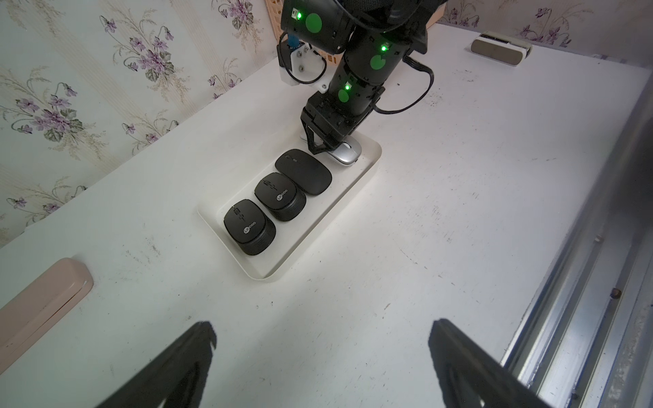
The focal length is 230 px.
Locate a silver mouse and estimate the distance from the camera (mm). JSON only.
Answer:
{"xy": [348, 155], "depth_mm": 364}

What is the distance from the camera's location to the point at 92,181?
504 millimetres

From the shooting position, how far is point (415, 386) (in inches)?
9.61

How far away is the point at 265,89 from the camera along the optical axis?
556 millimetres

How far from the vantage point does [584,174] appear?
1.090 ft

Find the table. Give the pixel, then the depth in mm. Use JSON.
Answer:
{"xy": [424, 211], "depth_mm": 340}

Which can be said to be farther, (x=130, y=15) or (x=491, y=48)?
(x=491, y=48)

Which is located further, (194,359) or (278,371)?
(278,371)

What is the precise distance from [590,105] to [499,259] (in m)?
0.339

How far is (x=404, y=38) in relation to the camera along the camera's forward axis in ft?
0.644

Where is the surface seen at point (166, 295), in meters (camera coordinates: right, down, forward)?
(-0.232, 0.131, 0.338)

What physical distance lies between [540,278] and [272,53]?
2.412 ft

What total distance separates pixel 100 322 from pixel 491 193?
602 mm

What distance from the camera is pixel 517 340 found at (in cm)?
25.1

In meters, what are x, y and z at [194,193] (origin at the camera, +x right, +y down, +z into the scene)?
(-0.242, -0.014, 0.429)

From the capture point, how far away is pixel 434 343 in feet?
0.304

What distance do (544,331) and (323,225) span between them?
0.914 ft

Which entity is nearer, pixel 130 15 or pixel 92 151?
pixel 130 15

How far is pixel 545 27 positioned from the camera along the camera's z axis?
0.521 metres
